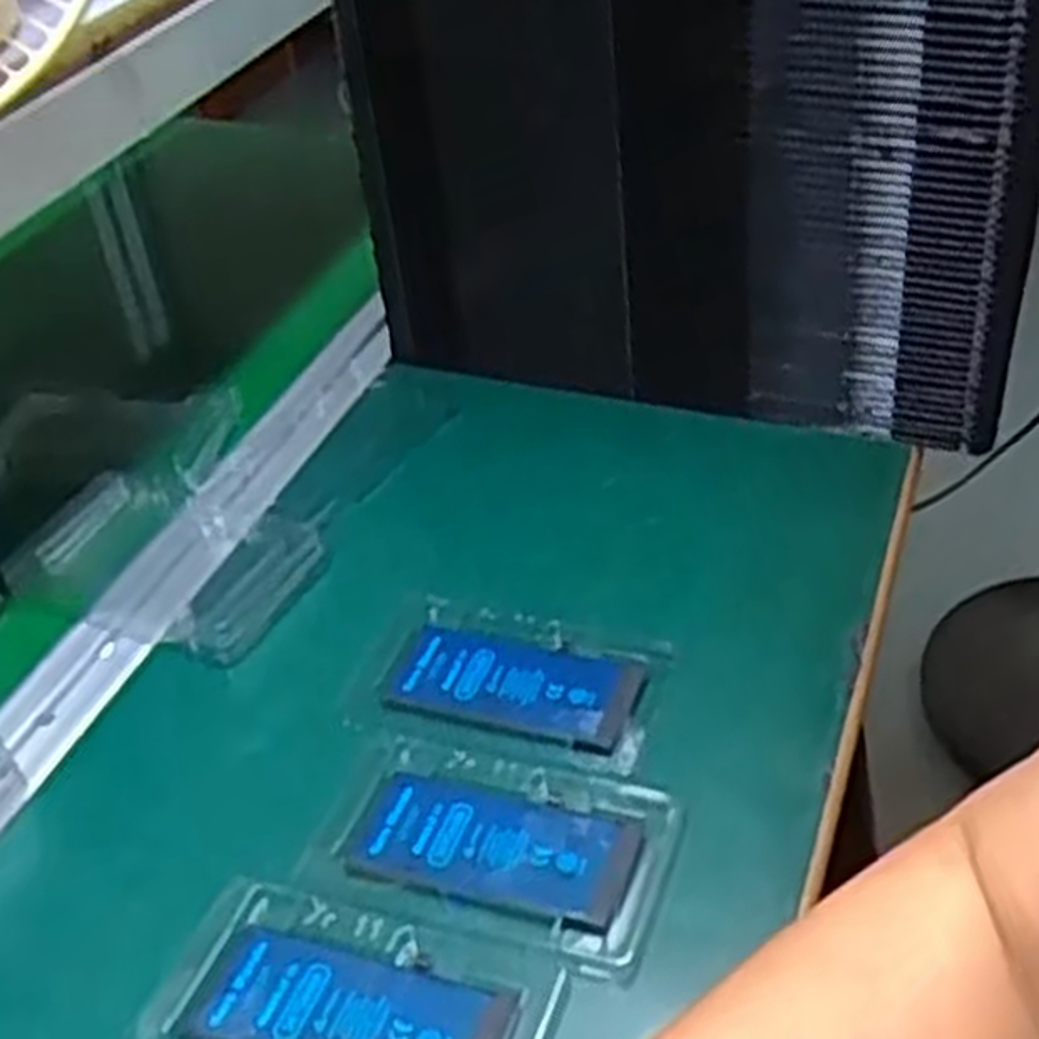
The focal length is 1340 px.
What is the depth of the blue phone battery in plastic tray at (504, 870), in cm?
48.8
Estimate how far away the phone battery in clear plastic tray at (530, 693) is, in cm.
55.3
